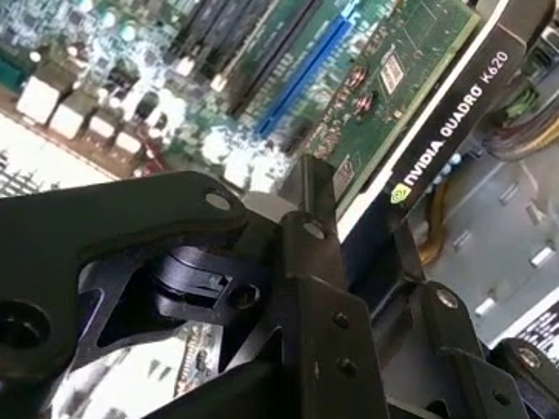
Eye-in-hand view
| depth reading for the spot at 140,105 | 381 mm |
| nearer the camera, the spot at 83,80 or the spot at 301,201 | the spot at 301,201 |
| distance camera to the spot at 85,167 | 365 mm |
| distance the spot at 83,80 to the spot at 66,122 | 31 mm |
